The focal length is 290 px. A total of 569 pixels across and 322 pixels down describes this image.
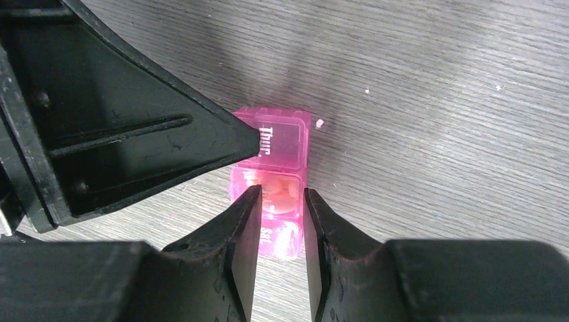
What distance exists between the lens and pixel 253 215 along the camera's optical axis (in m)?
0.119

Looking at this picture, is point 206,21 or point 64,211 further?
point 206,21

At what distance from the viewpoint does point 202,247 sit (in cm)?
7.4

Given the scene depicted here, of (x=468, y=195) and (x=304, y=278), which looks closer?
(x=468, y=195)

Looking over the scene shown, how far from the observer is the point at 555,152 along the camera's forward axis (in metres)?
0.133

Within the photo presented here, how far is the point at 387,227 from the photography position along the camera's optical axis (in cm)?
17.1

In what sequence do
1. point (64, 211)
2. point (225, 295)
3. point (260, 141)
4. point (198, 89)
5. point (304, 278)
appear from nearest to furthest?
point (225, 295)
point (64, 211)
point (260, 141)
point (198, 89)
point (304, 278)

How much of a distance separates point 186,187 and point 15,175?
0.381 feet

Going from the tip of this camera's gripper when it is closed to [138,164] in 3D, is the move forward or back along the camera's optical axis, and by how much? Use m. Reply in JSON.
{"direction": "back", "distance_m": 0.037}

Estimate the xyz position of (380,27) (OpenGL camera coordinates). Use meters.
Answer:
(0.042, 0.060, -0.129)

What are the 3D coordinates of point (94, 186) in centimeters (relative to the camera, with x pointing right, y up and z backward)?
(-6.9, -0.9, -10.4)

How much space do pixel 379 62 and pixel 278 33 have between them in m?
0.050

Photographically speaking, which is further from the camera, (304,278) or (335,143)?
(304,278)

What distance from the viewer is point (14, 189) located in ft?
0.270

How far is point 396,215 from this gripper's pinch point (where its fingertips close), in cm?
7.0

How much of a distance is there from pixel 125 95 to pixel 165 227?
0.455ft

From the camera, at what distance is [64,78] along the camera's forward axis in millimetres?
92

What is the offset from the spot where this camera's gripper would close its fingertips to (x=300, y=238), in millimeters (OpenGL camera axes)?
(10, -23, -1)

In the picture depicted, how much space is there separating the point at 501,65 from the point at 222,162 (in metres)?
0.129

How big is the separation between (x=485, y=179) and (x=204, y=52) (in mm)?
159

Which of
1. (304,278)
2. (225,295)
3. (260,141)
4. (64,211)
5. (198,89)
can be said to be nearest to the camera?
(225,295)

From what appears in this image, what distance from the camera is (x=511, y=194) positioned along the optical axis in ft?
0.477

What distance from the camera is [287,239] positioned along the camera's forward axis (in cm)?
15.0

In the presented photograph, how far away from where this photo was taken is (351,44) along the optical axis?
0.443 ft

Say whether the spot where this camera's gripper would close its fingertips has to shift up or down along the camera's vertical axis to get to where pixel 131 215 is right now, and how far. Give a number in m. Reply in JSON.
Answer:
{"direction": "down", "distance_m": 0.024}

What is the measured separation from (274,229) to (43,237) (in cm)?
24.3

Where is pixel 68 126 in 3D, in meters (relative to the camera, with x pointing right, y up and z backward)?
(-0.073, 0.012, -0.097)
